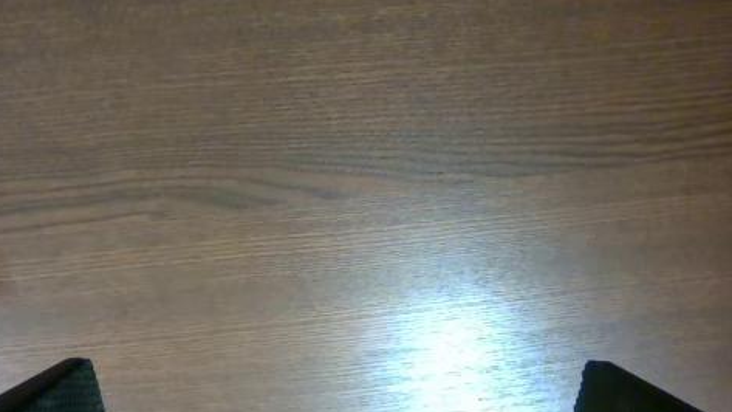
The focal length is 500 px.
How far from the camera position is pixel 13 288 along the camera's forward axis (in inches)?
10.47

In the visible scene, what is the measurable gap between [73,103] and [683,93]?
0.339 metres

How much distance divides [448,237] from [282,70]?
5.30 inches

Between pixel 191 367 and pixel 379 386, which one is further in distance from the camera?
pixel 379 386

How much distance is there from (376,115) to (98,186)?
15.5 cm

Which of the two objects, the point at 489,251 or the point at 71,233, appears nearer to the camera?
the point at 71,233

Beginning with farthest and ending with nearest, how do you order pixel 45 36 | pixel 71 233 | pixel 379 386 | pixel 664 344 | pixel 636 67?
pixel 664 344
pixel 379 386
pixel 636 67
pixel 71 233
pixel 45 36

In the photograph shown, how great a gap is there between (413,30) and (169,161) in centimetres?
14.8

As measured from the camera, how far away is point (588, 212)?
0.312 m

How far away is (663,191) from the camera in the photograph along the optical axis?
31.6cm

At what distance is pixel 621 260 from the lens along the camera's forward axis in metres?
0.324

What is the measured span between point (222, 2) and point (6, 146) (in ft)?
0.441

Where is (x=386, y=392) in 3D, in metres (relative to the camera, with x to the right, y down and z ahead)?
(0.012, 0.119, 0.322)

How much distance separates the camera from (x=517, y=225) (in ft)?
1.004

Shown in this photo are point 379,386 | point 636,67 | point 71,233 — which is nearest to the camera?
point 71,233

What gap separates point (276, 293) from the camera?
0.959ft

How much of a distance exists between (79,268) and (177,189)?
0.236 feet

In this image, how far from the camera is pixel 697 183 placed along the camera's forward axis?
31.9 centimetres

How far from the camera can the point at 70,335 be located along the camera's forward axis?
0.278 m

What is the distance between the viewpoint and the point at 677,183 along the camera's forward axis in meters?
0.316

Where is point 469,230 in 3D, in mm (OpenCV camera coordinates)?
(61, 14, 302)

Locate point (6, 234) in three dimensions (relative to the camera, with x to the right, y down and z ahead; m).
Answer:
(-0.195, 0.016, 0.258)

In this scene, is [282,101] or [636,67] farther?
[636,67]
